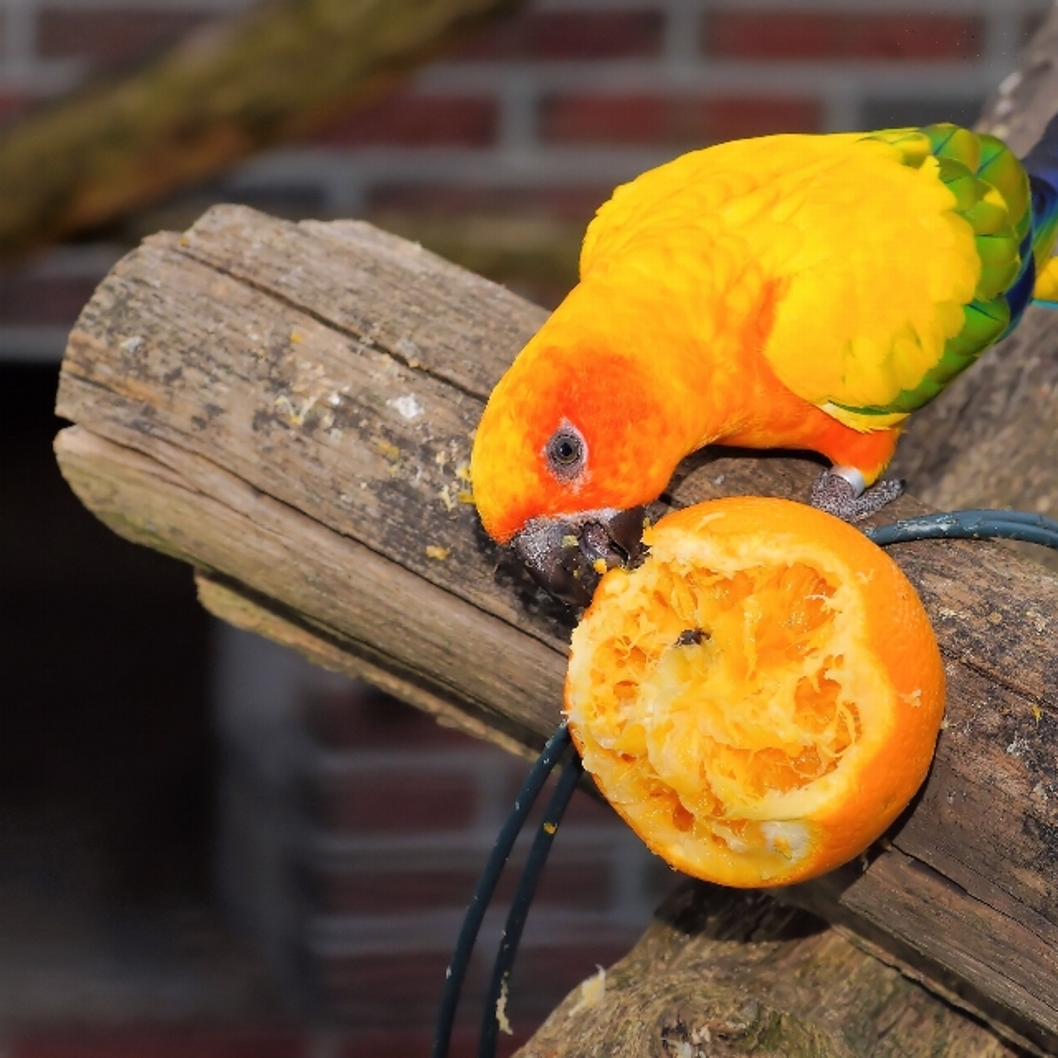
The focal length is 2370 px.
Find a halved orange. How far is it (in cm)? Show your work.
Position in the image: (756, 693)
Edges: (743, 498), (769, 885)
Size in the image = sqrt((769 - 743)**2 + (885 - 498)**2) = 388 px
Real size ~ 7.3 cm
Depth = focal length * real size / size in the image = 2370 * 7.3 / 388 = 44.6 cm
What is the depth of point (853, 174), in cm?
54.7
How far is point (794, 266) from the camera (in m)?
0.531
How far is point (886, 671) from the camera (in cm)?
43.8
